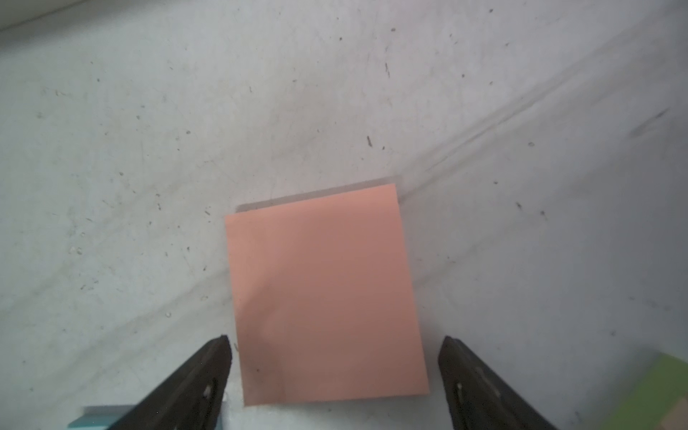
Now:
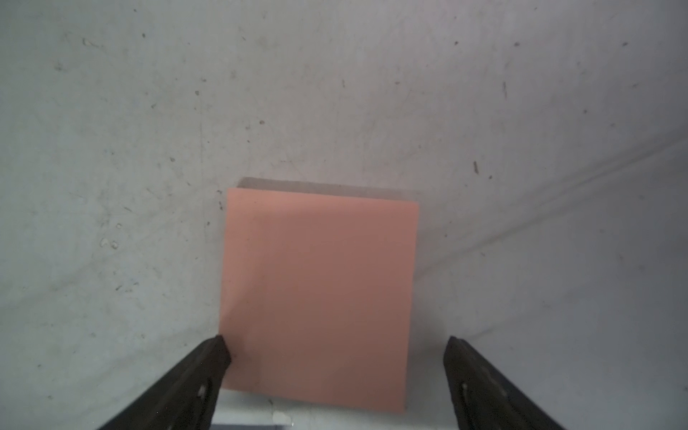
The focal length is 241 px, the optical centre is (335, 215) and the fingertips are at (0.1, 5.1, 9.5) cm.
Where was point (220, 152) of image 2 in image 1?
[158, 162]
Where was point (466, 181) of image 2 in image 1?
[361, 154]
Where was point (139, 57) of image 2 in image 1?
[95, 97]
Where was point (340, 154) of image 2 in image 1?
[252, 149]
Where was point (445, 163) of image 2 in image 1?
[341, 142]
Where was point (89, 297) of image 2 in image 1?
[61, 297]
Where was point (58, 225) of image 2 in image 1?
[39, 240]
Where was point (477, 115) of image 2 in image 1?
[366, 96]
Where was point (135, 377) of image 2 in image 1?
[97, 365]
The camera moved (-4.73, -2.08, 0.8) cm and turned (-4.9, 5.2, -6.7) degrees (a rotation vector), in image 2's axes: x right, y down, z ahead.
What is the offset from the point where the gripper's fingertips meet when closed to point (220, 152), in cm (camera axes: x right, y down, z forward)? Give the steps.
Same point in image 1: (158, 162)
Lens distortion: small
With the camera's turn undone = (158, 162) rotated by (4.9, -5.2, 6.7) degrees = (126, 111)
Disparity in x = 126 - 220 = -94 px
Pixels from centre = 126 - 335 = -209 px
Depth = (focal length · move right - pixels from centre · move ahead) / disparity = (241 · (-4.73) - (-209) · 0.8) / (-94) = (-1139.93 - (-167.2)) / (-94) = -972.73 / (-94) = 10.3 cm
Right of the camera ≈ -4.9 cm
Down from the camera ≈ -2.5 cm
From the fingertips = (right, down, depth) - fingertips = (-4.9, -2.5, 10.3) - (0.1, 5.1, 9.5) = (-5.0, -7.6, 0.8) cm
Between the fingers? no
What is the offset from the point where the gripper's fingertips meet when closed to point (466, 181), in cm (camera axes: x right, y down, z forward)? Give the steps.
Same point in image 1: (361, 154)
Lens distortion: small
With the camera's turn undone = (361, 154) rotated by (4.9, -5.2, 6.7) degrees = (348, 134)
Disparity in x = 348 - 466 = -118 px
Pixels from centre = 348 - 335 = 13 px
Depth = (focal length · move right - pixels from centre · move ahead) / disparity = (241 · (-4.73) - 13 · 0.8) / (-118) = (-1139.93 - 10.4) / (-118) = -1150.33 / (-118) = 9.7 cm
Right of the camera = (x - centre x) · depth / focal length = (466 - 335) · 9.7 / 241 = 5.3 cm
Down from the camera = (y - centre y) · depth / focal length = (181 - 215) · 9.7 / 241 = -1.4 cm
From the fingertips = (right, down, depth) - fingertips = (5.3, -1.4, 9.7) - (0.1, 5.1, 9.5) = (5.2, -6.5, 0.2) cm
Between the fingers? no
